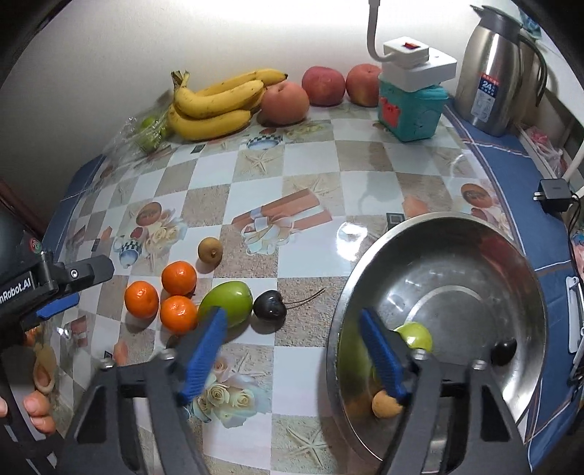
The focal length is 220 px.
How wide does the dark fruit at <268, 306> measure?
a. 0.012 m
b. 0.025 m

b

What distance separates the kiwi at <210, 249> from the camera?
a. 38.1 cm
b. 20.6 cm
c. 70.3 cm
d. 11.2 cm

b

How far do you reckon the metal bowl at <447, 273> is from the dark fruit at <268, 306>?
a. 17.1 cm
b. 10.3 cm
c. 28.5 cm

a

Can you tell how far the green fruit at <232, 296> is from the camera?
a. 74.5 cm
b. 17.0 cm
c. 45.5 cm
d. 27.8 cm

b

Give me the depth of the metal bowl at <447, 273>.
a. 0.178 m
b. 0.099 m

a

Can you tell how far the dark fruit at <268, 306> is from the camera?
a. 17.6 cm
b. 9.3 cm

a

